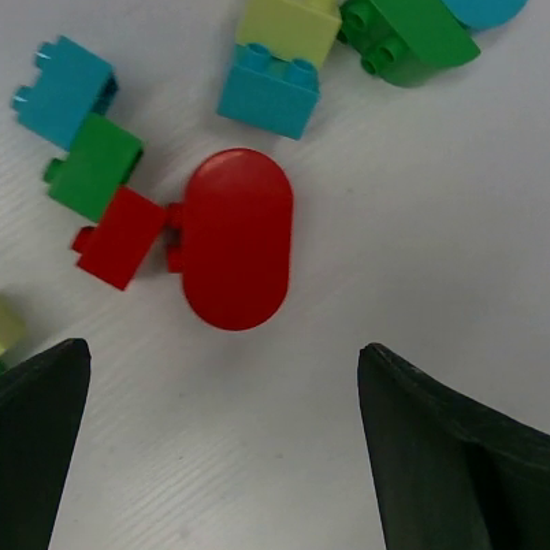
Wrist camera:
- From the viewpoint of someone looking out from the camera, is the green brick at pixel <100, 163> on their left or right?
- Left
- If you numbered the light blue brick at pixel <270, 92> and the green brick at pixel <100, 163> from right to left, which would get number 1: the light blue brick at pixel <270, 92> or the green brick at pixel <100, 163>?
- The light blue brick
